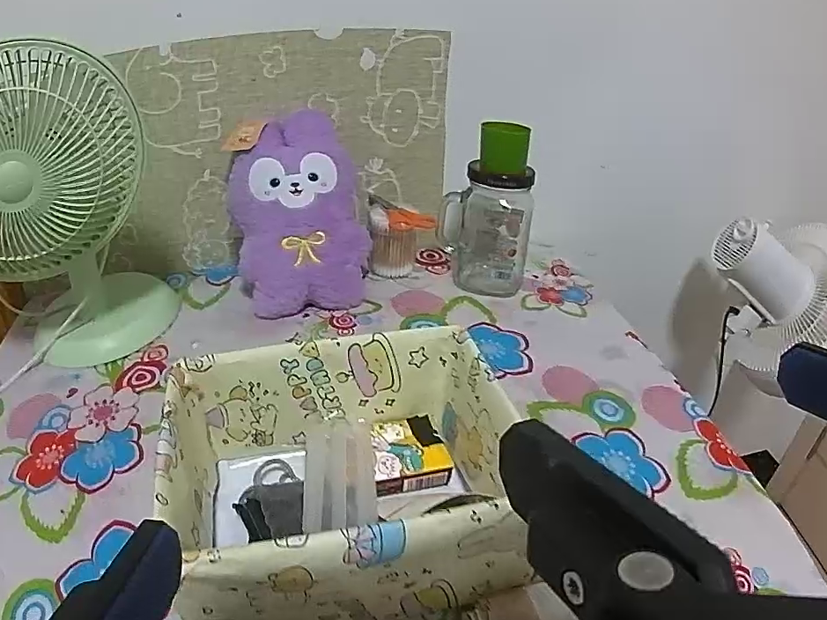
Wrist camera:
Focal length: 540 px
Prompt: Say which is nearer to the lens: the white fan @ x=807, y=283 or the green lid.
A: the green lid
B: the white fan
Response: A

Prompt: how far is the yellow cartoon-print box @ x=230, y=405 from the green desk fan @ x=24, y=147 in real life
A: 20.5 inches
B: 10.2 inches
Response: B

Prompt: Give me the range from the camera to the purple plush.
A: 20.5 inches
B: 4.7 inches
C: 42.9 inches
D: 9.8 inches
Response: A

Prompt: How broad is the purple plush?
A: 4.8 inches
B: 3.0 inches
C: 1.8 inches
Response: A

